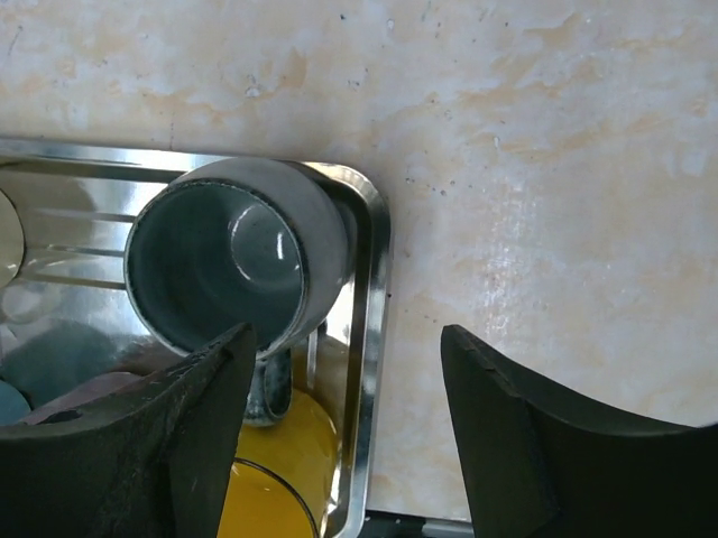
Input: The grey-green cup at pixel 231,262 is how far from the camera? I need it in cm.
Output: Roughly 26.4 cm from the viewpoint.
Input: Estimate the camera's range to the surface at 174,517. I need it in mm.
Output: Maybe 83 mm.
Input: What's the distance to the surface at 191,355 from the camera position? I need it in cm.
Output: Roughly 11.5 cm from the viewpoint.
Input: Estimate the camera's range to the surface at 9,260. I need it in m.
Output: Its depth is about 0.281 m.
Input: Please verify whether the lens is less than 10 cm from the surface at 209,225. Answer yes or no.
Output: no
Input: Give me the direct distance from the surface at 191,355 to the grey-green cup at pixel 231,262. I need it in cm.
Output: Looks like 15.5 cm.
